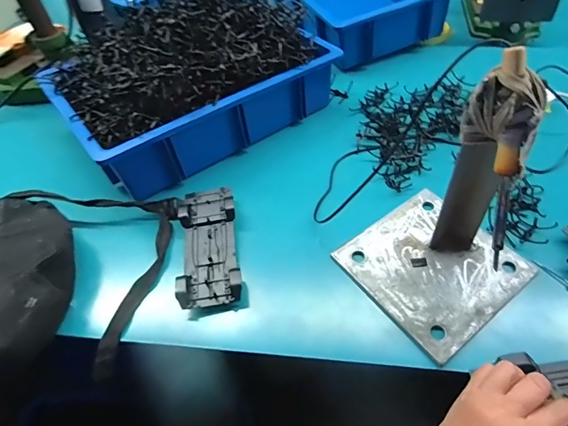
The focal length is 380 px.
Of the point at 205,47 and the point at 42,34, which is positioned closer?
the point at 205,47

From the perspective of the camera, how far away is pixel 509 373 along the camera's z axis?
1.043ft

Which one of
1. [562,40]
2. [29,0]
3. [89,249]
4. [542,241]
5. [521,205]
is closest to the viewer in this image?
[542,241]

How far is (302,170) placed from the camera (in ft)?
2.14

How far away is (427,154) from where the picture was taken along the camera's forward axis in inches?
24.89

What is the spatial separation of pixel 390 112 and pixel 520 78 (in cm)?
39.9

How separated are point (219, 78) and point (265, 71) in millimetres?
84

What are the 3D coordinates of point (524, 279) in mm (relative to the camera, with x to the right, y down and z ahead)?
(311, 86, 465)

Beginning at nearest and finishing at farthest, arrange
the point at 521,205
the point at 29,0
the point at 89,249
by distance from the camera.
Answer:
the point at 521,205
the point at 89,249
the point at 29,0

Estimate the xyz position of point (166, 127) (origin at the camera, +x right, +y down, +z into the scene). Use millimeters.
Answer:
(-169, -126, 578)

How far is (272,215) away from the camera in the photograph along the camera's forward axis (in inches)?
22.95

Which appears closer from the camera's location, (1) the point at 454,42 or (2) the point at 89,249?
(2) the point at 89,249

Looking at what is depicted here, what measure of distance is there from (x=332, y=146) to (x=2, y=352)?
53.0cm

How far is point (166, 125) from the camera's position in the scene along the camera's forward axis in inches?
22.83

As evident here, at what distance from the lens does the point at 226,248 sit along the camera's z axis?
1.781ft

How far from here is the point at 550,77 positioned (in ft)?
2.26

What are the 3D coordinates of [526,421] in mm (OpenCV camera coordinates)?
(195, 168, 288)

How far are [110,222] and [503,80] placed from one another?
1.854 ft

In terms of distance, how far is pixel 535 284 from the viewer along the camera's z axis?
475 millimetres

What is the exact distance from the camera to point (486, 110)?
1.117 feet

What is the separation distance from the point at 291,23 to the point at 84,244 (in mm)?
487

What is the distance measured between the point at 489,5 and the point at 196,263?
83.9 centimetres

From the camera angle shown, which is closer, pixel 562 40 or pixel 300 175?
pixel 300 175
